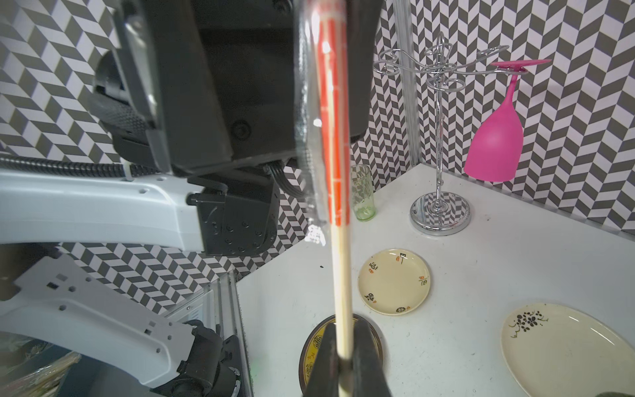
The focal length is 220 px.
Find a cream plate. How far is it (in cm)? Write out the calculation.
Location: (393, 280)
Endpoints: (358, 282), (429, 282)
Apparent size = 429 - 358 = 71 px
Real size ~ 14.8 cm
Depth = focal length * real size / apparent size = 220 * 14.8 / 71 = 45.9 cm
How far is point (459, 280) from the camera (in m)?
0.449
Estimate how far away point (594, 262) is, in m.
0.400
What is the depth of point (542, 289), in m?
0.394
